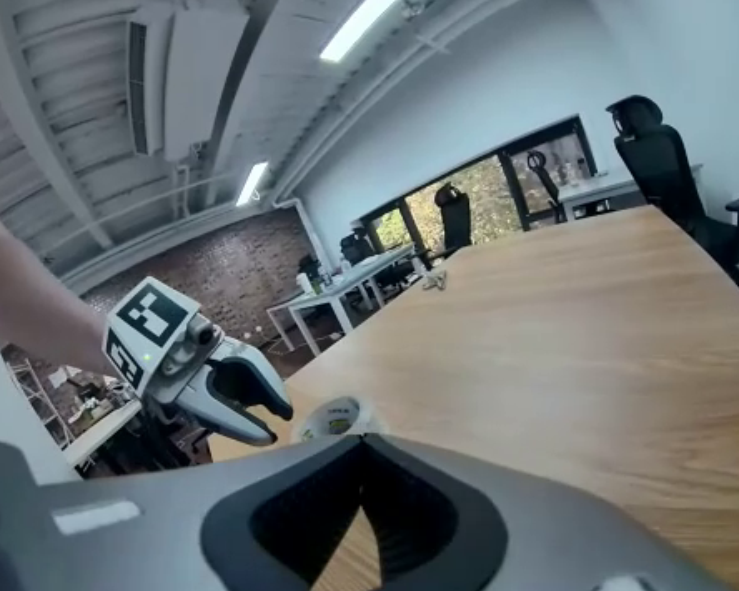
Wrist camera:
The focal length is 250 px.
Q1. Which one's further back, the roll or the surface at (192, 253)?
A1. the surface at (192, 253)

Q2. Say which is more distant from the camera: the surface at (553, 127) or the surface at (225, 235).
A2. the surface at (225, 235)

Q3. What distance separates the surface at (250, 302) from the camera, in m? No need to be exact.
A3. ~4.0 m

